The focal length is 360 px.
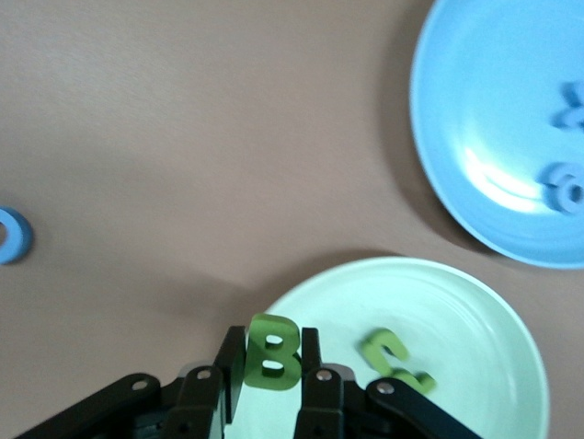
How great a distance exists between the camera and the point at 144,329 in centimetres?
21.7

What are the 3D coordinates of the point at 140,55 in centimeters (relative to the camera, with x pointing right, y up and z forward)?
(-8.7, 9.4, 20.6)

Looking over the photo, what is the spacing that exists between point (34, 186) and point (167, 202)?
0.251 ft

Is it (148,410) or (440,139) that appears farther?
(440,139)

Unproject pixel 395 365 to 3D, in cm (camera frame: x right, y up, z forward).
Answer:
(6.5, -9.3, 22.3)

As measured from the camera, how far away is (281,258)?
220 millimetres

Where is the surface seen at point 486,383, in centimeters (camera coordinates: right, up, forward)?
(12.6, -10.6, 22.7)

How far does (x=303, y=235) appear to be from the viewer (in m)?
0.22

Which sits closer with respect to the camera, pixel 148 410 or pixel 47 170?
pixel 148 410

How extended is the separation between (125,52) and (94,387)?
201 mm

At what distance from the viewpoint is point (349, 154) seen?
0.715 ft

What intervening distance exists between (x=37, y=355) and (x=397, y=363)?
0.22 m

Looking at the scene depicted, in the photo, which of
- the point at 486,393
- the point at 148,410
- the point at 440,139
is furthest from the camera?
the point at 486,393

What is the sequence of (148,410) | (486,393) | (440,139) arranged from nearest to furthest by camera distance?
(148,410), (440,139), (486,393)

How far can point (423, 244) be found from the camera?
0.23 meters

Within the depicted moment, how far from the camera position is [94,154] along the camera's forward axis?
0.21 meters

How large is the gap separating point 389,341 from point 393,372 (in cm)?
2.1

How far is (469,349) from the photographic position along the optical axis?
22.5 cm

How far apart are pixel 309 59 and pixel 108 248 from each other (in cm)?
16.5

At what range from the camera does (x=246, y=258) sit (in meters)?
0.22

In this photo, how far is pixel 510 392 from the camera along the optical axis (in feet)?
0.73

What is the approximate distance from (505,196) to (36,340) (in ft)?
0.99

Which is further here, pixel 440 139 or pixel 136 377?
pixel 440 139
